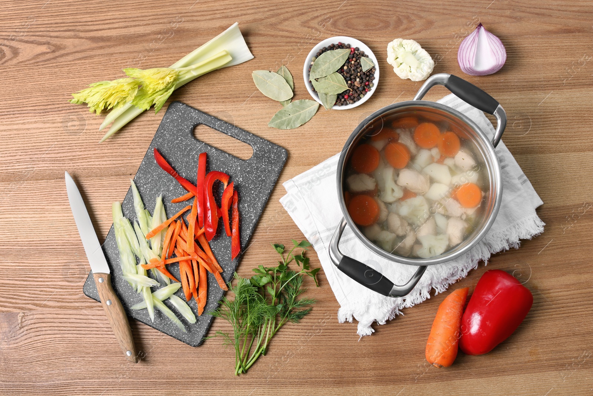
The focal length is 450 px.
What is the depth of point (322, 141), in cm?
60.8
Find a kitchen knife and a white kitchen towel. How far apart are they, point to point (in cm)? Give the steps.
Kitchen knife: pixel (101, 272), depth ≈ 60.7 cm
White kitchen towel: pixel (369, 303), depth ≈ 57.9 cm
Gap across the image ≈ 35.9 cm
Depth gap = 60.7 − 57.9 = 2.8 cm
Straight-line distance = √(gap across the image² + depth gap²) = √(35.9² + 2.8²) = 36.0 cm
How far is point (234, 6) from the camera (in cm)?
63.2
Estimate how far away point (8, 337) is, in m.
0.629
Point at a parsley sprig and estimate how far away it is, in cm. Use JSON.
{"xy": [265, 304], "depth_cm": 58.0}
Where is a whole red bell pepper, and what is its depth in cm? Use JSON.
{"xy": [493, 311], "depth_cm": 55.4}
